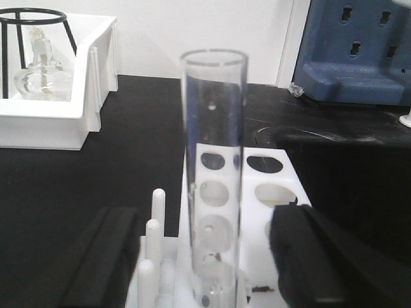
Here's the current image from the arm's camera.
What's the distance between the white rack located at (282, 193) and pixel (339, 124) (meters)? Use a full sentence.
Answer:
Pixel (339, 124) lies at a distance from the white rack located at (282, 193) of about 0.364 meters.
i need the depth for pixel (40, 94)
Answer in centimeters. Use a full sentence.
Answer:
The camera is separated from pixel (40, 94) by 40.2 centimeters.
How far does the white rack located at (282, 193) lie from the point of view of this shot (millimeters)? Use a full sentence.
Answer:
The z-distance from the camera to the white rack located at (282, 193) is 178 millimeters.
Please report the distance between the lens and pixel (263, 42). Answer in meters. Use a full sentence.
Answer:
Along the camera's viewing axis, pixel (263, 42) is 0.588 meters out.
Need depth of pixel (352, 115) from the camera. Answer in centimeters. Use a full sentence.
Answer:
Along the camera's viewing axis, pixel (352, 115) is 52.8 centimeters out.
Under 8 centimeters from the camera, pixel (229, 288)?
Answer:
no
